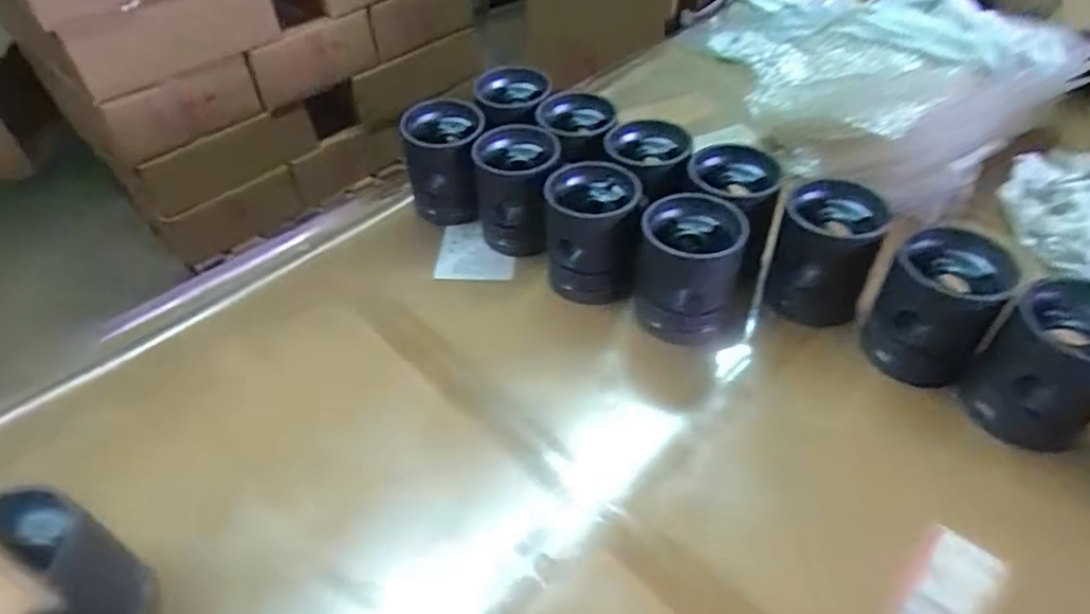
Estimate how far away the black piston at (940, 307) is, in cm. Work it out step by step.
Opposite edges: (981, 233), (887, 375)
Actual span: about 14.9 cm
Span in pixels = sqrt((981 - 887)^2 + (375 - 233)^2) = 170 px
Focal length: about 650 px
Distance from the camera = focal length * actual span / span in pixels = 650 * 14.9 / 170 = 57.0 cm
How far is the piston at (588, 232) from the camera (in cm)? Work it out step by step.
Opposite edges: (594, 160), (594, 304)
Actual span: about 14.7 cm
Span in pixels = 304 - 160 = 144 px
Distance from the camera = focal length * actual span / span in pixels = 650 * 14.7 / 144 = 66.4 cm
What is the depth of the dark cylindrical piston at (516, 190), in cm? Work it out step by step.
Opposite edges: (516, 123), (516, 257)
Actual span: about 14.8 cm
Span in pixels = 257 - 123 = 134 px
Distance from the camera = focal length * actual span / span in pixels = 650 * 14.8 / 134 = 71.8 cm
